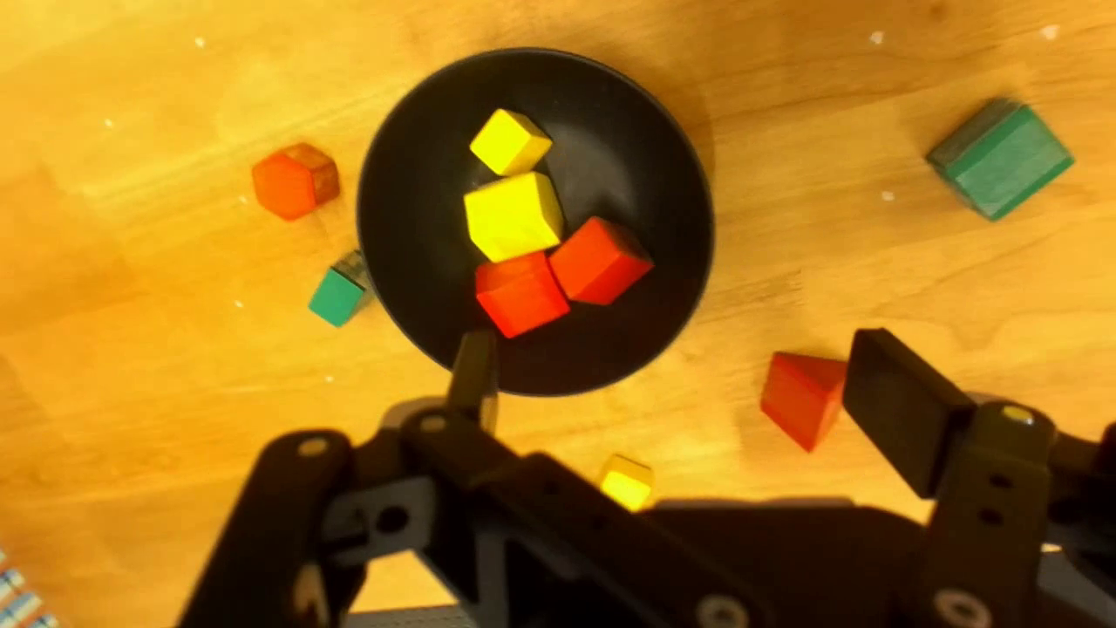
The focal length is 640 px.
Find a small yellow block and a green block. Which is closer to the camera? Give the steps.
Small yellow block: pixel (626, 482), depth ~ 41.3 cm
Green block: pixel (1003, 165), depth ~ 28.7 cm
Comparison: 28.7 < 41.3
Closer to the camera: green block
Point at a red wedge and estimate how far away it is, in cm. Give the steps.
Position in the image: (801, 402)
Opposite edges: (795, 442), (808, 355)
Apparent size = sqrt((808 - 795)**2 + (442 - 355)**2) = 88 px
True size ~ 5.0 cm
Distance from the camera = focal length * true size / apparent size = 640 * 5.0 / 88 = 36.4 cm
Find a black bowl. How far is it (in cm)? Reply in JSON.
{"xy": [610, 167], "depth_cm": 34.2}
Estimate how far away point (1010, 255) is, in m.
0.332
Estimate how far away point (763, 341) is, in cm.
37.4
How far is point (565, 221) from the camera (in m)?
0.357
